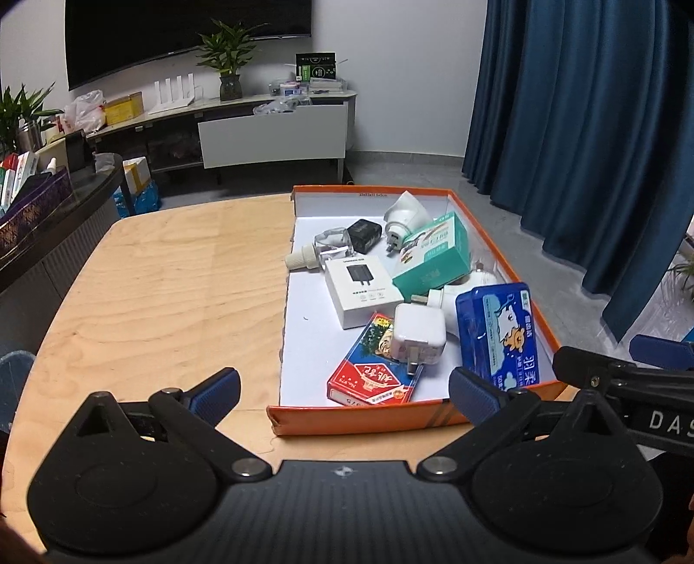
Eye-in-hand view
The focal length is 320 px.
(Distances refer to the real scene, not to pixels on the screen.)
A straight line from the point at (610, 387) to the point at (465, 185) would be 1.8 meters long.
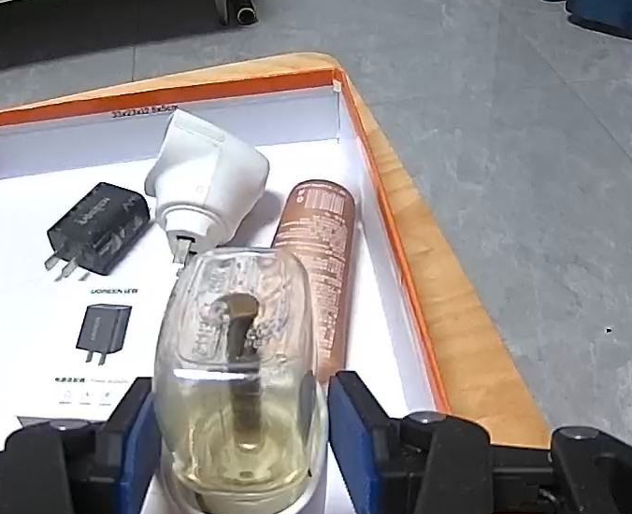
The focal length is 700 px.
A straight line from the point at (190, 121) to the point at (431, 120) would be 0.9 meters long.
